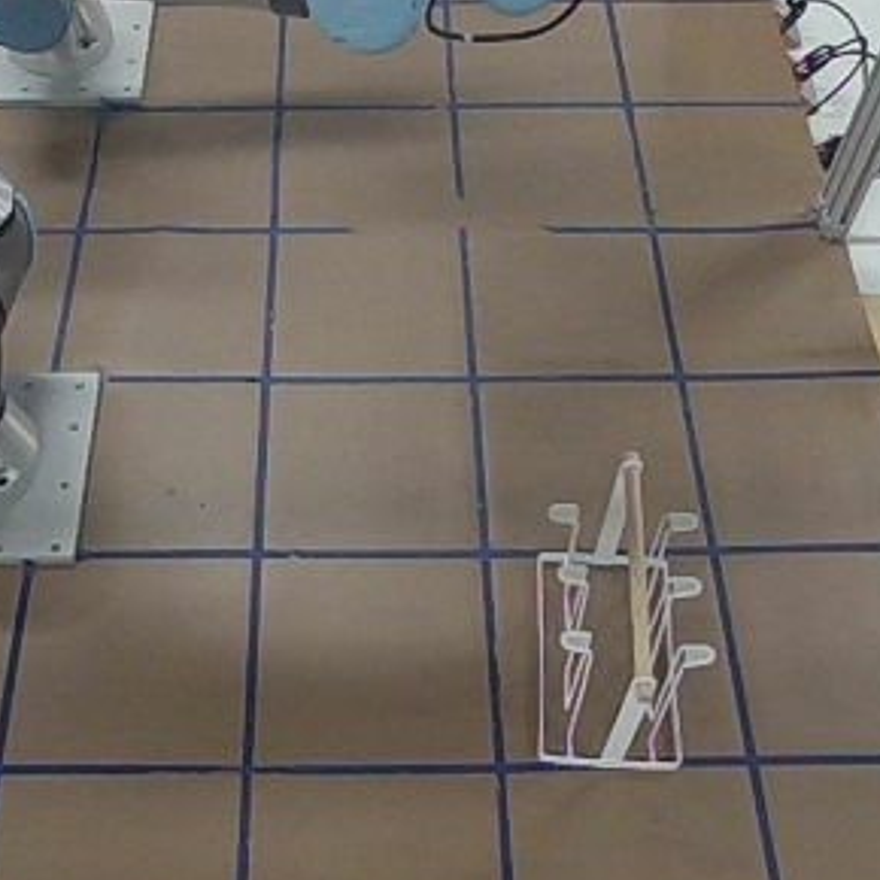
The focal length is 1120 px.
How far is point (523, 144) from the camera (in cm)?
150.2
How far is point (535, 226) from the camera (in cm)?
142.4
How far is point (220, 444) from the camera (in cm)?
125.6
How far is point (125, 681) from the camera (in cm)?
111.2
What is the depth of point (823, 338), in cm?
132.4
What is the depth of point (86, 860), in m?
1.023
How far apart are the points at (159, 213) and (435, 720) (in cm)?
78.5
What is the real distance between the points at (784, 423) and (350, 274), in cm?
54.5
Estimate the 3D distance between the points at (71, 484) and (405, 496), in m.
0.363
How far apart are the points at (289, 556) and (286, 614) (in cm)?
6.9
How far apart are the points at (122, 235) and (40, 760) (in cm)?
70.7
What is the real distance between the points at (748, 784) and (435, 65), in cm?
109.9
